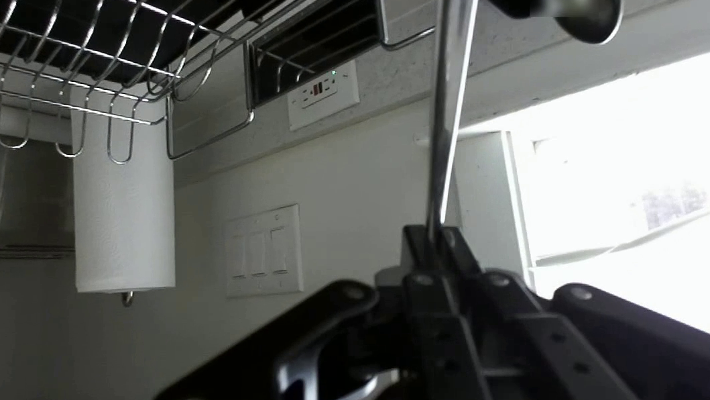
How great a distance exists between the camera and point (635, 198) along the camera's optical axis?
476mm

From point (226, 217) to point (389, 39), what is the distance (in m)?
0.54

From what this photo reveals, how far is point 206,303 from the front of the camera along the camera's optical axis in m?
0.82

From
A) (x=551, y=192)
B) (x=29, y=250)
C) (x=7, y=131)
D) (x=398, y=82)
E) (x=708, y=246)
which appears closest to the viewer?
(x=708, y=246)

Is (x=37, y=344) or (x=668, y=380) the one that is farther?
(x=37, y=344)

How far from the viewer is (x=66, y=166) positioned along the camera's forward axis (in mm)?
811

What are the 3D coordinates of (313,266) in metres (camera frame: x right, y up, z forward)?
(-0.058, -0.091, 0.676)

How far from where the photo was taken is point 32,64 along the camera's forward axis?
45.2cm

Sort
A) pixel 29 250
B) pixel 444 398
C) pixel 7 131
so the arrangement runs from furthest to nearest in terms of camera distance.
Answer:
pixel 29 250
pixel 7 131
pixel 444 398

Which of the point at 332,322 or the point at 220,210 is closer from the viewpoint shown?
the point at 332,322

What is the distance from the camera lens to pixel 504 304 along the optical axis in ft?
0.38

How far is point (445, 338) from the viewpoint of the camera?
0.315 feet

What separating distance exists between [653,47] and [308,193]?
0.43m

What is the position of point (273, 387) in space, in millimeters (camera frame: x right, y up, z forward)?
(-15, -34, 90)

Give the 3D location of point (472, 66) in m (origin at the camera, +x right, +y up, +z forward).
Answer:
(0.126, 0.144, 0.533)

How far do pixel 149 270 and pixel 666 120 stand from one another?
0.58 meters

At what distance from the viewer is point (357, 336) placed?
0.386 feet

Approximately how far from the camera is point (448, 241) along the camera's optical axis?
0.501 ft

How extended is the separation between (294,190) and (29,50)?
36.4 centimetres

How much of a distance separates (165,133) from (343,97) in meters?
0.23

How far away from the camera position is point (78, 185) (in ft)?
1.89

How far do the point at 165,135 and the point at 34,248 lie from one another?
0.45 meters

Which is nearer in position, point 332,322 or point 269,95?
point 332,322
